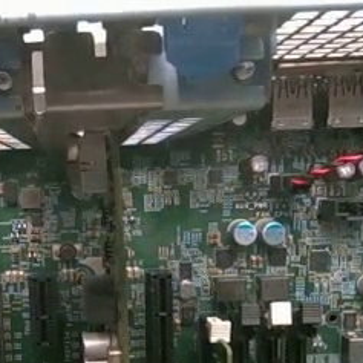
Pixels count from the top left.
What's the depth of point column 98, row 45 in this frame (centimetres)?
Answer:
Approximately 10.4 cm
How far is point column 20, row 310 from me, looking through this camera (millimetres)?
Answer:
Approximately 208 mm
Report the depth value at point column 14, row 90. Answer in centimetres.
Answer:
Approximately 10.2 cm
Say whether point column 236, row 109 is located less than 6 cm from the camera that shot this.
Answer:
No
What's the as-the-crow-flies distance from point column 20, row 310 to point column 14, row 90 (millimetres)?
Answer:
Approximately 126 mm
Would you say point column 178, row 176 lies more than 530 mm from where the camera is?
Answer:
No
